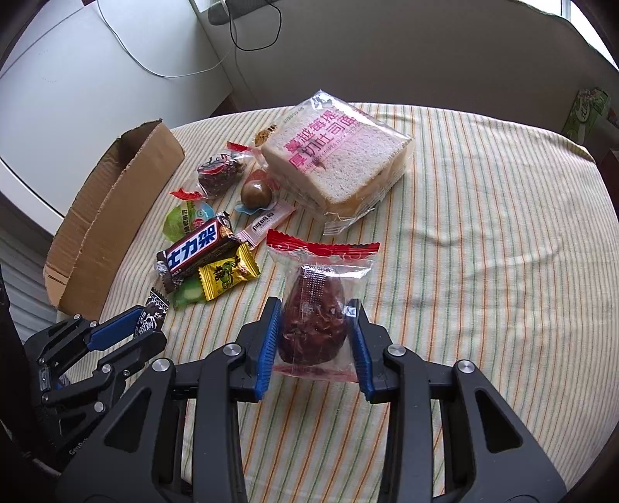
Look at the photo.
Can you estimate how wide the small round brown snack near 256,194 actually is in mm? About 28 millimeters, judging by the image.
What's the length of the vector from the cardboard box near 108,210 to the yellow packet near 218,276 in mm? I'd say 153 millimeters.
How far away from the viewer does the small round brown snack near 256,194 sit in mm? Roughly 188 millimeters from the viewpoint.
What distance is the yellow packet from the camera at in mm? Close to 168 millimeters.
